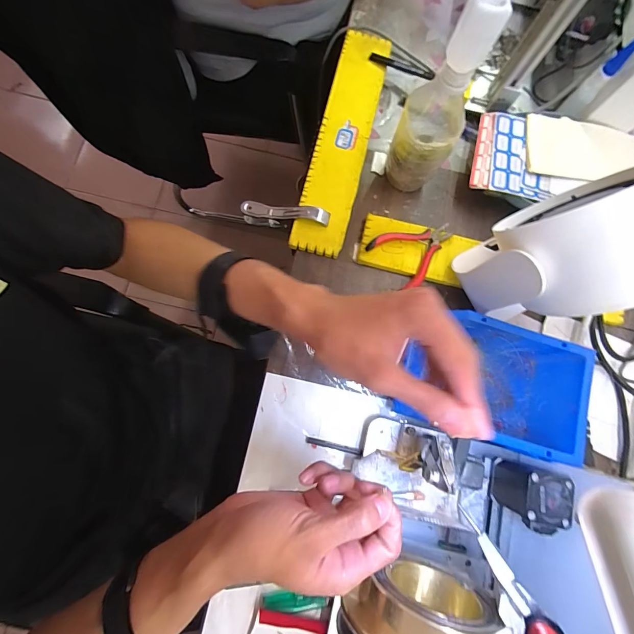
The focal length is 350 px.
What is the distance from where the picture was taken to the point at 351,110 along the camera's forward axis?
1.546 feet

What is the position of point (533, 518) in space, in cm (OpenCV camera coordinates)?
(18.3, 17.0, 29.2)

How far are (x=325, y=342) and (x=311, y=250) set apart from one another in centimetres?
22.8

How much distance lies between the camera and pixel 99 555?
0.383m

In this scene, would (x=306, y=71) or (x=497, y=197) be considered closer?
(x=497, y=197)

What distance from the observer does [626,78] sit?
39.7 cm

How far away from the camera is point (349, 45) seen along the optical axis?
0.494 metres

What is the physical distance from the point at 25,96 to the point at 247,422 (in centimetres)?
149.6

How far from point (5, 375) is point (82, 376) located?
0.242 feet

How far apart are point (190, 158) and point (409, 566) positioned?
0.875m

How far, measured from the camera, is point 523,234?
29.4 cm

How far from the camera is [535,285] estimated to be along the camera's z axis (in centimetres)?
30.5

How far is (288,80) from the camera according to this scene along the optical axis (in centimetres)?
57.6

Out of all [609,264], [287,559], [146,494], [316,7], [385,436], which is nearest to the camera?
[287,559]

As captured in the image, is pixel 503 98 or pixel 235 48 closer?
pixel 503 98

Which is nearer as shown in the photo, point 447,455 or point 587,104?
point 447,455

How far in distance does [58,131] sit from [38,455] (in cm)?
139.8

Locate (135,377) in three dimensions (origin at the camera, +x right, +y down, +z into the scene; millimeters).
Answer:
(-246, 82, 468)

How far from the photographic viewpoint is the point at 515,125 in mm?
451

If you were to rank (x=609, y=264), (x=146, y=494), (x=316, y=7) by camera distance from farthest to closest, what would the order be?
1. (x=316, y=7)
2. (x=146, y=494)
3. (x=609, y=264)

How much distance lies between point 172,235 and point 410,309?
23.9 cm

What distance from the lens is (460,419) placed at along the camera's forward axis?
206 mm

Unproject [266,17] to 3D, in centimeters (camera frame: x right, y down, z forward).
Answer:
(-7.7, -45.2, 52.1)
